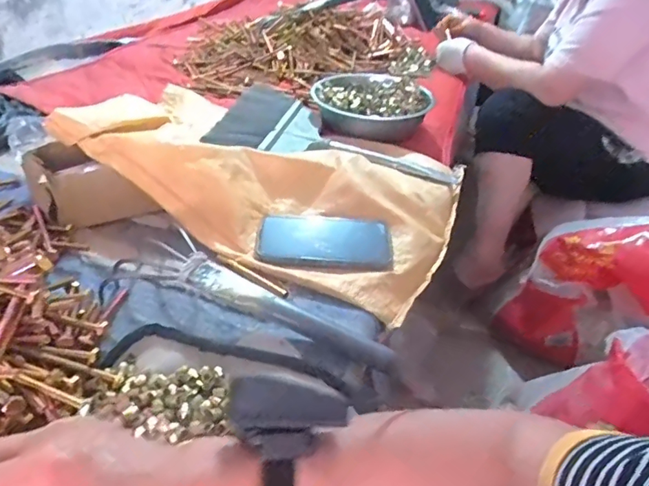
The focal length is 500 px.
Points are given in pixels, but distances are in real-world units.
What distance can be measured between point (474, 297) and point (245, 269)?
78.6cm

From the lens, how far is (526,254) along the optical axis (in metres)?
1.17

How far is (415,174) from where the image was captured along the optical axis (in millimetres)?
748

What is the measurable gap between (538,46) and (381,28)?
0.38 m

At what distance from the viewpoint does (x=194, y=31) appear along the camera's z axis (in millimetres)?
1385

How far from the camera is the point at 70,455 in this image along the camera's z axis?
0.24 metres

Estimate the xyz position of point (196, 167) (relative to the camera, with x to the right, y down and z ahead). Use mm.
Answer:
(-154, -92, 599)

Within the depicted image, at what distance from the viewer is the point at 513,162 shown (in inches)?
42.04

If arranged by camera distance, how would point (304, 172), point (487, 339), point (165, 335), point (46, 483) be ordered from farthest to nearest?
point (487, 339) → point (304, 172) → point (165, 335) → point (46, 483)

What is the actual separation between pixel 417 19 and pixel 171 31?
707 mm

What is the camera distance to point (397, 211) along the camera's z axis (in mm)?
653

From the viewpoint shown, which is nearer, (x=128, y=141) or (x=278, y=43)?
(x=128, y=141)

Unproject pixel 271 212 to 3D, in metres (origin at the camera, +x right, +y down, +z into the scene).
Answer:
(-0.067, -0.038, 0.635)

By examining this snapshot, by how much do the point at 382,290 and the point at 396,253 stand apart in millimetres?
69

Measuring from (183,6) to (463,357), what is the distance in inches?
47.93

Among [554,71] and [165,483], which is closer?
[165,483]

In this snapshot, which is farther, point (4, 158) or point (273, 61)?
point (273, 61)

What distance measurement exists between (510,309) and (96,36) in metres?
1.14

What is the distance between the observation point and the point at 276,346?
48.6 cm

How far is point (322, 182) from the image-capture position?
67.2 cm

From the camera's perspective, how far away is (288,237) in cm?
61.5

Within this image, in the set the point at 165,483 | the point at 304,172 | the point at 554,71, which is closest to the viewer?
the point at 165,483

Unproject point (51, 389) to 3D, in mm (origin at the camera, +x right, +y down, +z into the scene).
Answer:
(-212, 114, 385)
